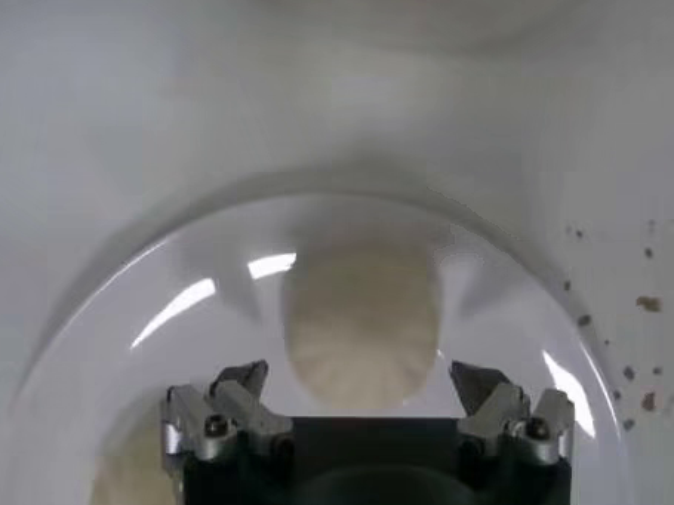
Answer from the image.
Give the depth of the spot at (205, 373) relative to the camera. Measure in millimetres. No need to be exact. Digits only.
254
Say the depth of the spot at (217, 237). Measure in millimetres. No need to be exact. Digits only.
244
Camera-to-spot at (637, 496) range (millimetres)? No need to be exact. Digits only.
274
Tell me how far into the scene the spot at (345, 216) sits, measured from the camera. Measure in millimetres. No need to be exact. Digits only.
248
what is distance of the spot at (153, 382) to the camera
Measure in millimetres. No need to be exact. Digits only.
249
From where this photo was taken, how far away is the spot at (37, 470) (millimetres)? No need to be exact. Digits only.
234
distance from camera to the spot at (98, 175) (millimetres)? No need to be exact. Digits only.
264
Not the pixel distance, the real one: how far is the spot at (637, 496) from the spot at (98, 175) (millimetres)? No need to be exact. Digits only.
353
